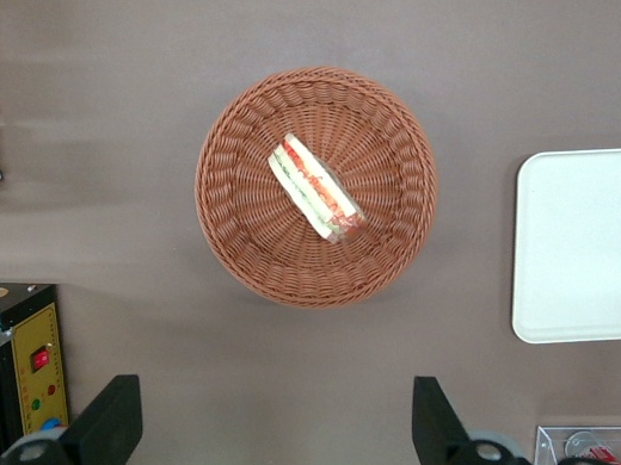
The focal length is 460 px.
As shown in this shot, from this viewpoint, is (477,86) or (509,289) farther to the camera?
(509,289)

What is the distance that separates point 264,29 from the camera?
1.897ft

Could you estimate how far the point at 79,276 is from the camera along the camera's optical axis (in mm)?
646

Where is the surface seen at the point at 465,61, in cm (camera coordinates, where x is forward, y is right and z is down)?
(58.0, 19.5, -21.6)

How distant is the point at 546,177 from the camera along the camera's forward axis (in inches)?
23.76

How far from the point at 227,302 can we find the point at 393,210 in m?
0.26

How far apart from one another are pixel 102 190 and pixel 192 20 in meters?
0.25

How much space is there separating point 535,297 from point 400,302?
18.7 cm

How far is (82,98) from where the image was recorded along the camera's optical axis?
23.60 inches

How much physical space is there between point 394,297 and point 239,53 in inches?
15.06

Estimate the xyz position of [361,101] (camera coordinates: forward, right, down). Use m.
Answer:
(0.556, 0.061, -0.157)

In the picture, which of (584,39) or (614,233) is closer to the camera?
(584,39)

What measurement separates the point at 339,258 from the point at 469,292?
0.624 feet

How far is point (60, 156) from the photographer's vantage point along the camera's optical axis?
0.61m

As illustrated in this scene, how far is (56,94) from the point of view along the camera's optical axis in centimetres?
59.9

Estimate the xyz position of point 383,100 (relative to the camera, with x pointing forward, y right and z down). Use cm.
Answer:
(53.6, 8.5, -15.3)

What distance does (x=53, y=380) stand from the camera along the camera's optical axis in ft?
2.07

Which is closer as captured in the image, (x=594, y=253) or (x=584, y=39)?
(x=584, y=39)

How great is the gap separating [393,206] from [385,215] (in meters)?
0.01

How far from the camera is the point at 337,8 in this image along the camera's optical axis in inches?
22.51

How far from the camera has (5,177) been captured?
0.62 metres
